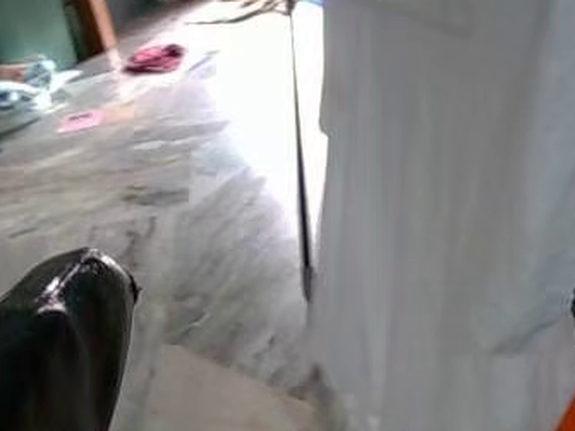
> Less than 130 centimeters between the lens and the point at (354, 74)? Answer yes or no.
yes
> Of the point at (326, 213) and the point at (26, 344), which lies nearer to the camera? Tell me briefly.
The point at (26, 344), it seems.
> Can you tell how far the point at (390, 287) is from the camera? Tell me briefly.
That's 72.8 centimeters.
> How far into the scene is the point at (447, 18), counting from the camera? Tell me briefly.
Approximately 52.2 centimeters.
